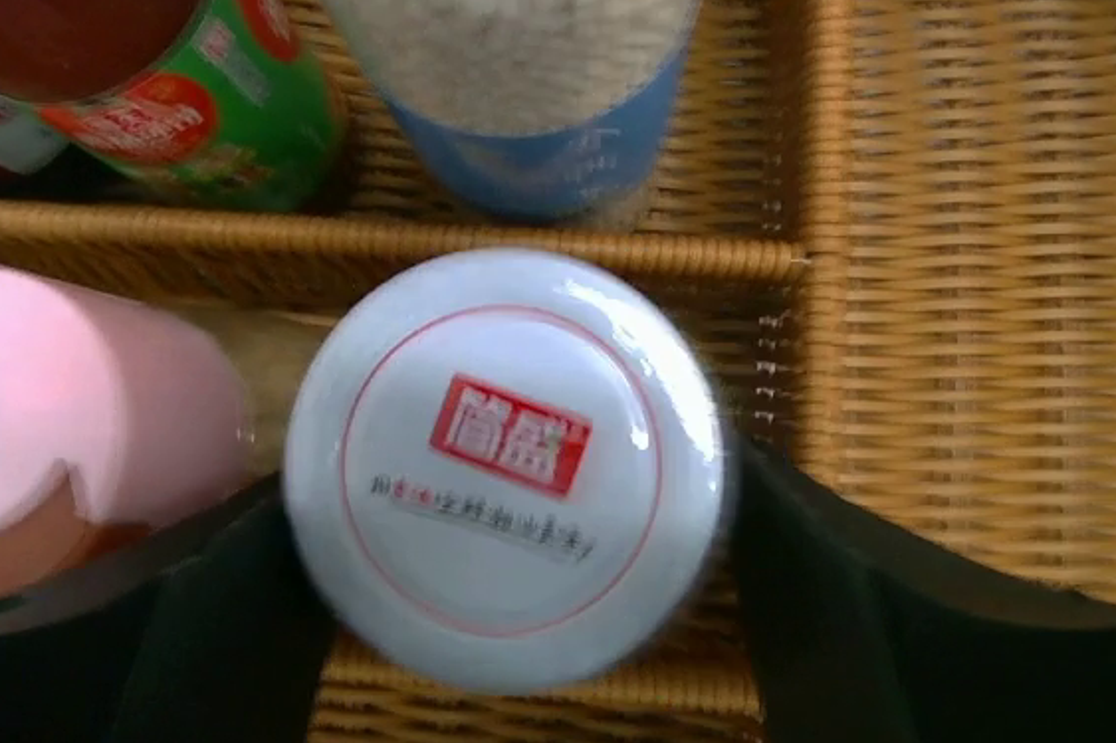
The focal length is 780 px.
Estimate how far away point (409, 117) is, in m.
0.13
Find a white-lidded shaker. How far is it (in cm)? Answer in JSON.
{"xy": [504, 468], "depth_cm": 9.7}
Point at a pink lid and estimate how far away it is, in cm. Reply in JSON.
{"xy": [46, 407], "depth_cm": 9.5}
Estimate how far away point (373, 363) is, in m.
0.10
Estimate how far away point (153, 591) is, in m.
0.08
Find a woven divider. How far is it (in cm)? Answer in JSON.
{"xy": [363, 238], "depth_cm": 16.0}
